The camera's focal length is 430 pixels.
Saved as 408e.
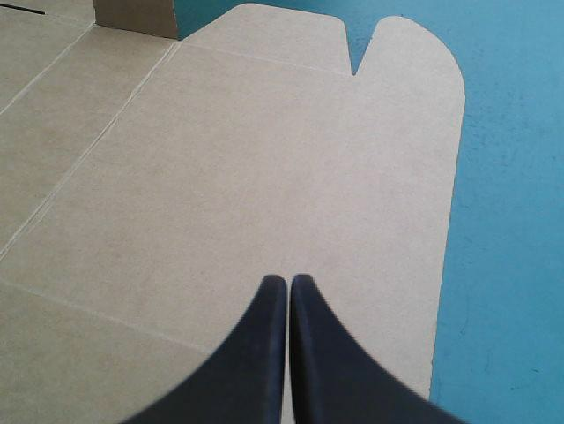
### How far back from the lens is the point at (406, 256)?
Approx. 299mm.

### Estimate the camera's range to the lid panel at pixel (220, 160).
Approx. 348mm.

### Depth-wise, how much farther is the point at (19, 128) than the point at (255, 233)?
Approx. 56mm.

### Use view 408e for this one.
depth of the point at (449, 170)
Approx. 347mm.

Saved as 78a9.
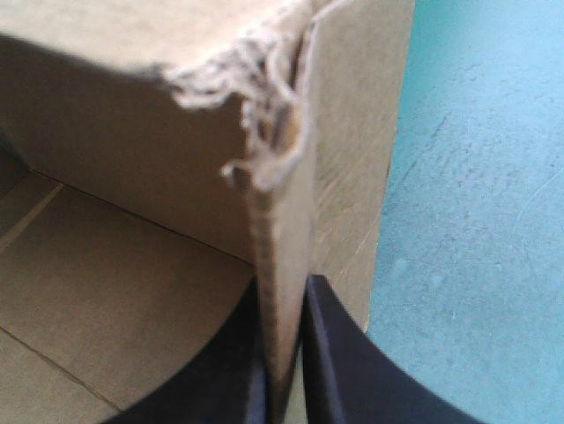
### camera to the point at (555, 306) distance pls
Approx. 239mm.

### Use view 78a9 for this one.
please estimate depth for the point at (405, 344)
Approx. 233mm.

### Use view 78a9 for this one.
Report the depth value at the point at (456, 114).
Approx. 349mm.

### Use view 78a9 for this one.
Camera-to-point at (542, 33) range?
Approx. 408mm.

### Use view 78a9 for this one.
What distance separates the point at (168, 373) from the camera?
Approx. 193mm.

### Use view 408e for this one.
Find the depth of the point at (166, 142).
Approx. 359mm.

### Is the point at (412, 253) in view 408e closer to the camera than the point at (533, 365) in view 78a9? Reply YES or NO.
NO.

